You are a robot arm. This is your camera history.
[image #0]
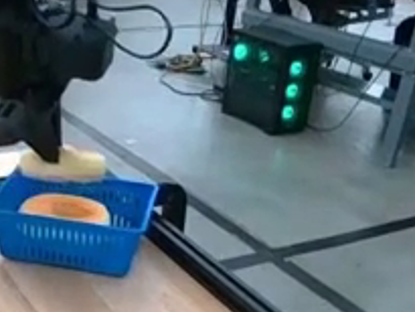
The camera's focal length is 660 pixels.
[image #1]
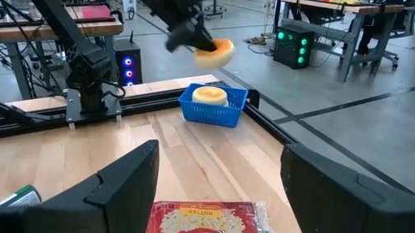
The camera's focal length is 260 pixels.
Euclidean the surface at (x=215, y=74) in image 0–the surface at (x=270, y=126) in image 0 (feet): 3.5
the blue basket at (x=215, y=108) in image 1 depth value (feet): 2.0
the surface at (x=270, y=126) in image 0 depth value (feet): 12.2
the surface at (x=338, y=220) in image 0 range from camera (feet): 9.3
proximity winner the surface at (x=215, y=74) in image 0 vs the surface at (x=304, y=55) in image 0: surface at (x=304, y=55) in image 0
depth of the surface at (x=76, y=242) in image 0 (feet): 2.0
